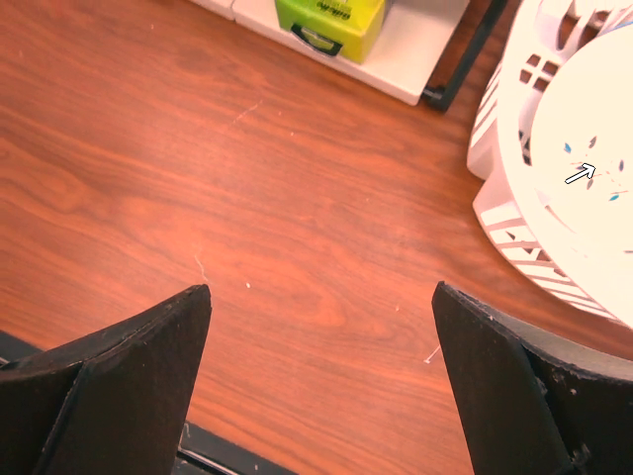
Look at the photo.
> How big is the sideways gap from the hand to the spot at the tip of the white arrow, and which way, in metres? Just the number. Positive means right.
0.26
